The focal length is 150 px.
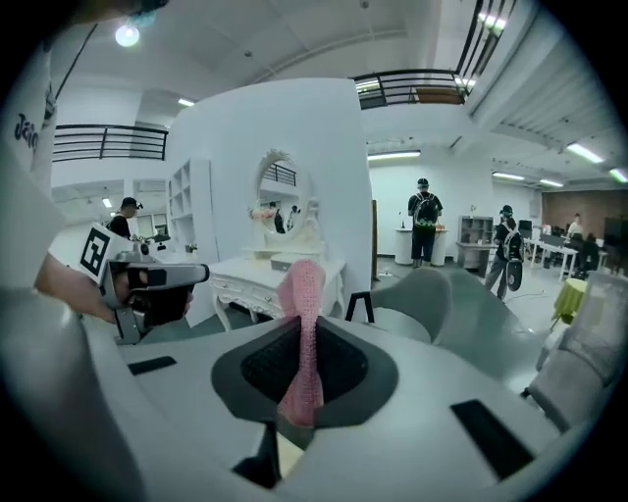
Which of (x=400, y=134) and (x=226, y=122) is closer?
(x=226, y=122)

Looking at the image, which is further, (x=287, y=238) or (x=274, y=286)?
(x=287, y=238)

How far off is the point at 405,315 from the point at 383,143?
135.09 inches

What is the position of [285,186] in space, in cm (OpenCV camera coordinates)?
(-20.3, -46.7, 111.9)

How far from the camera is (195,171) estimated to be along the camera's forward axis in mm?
1358

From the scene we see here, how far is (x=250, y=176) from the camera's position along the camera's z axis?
3.866 ft

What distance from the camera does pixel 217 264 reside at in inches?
42.33

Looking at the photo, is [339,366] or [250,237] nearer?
[339,366]

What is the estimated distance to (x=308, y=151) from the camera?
37.13 inches

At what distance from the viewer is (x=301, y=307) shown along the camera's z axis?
0.101m

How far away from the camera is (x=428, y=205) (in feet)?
6.439

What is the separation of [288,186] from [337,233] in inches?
20.99

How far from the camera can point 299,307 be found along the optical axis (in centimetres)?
10.1

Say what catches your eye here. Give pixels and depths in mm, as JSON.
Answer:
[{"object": "grey chair", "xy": [421, 293], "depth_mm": 590}, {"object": "white dressing table", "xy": [247, 271], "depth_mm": 907}]

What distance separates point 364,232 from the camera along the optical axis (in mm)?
901

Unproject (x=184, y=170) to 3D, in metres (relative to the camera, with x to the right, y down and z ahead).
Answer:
(-1.618, -0.973, 1.436)

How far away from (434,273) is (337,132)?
3.322 feet

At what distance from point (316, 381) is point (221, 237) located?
1786mm
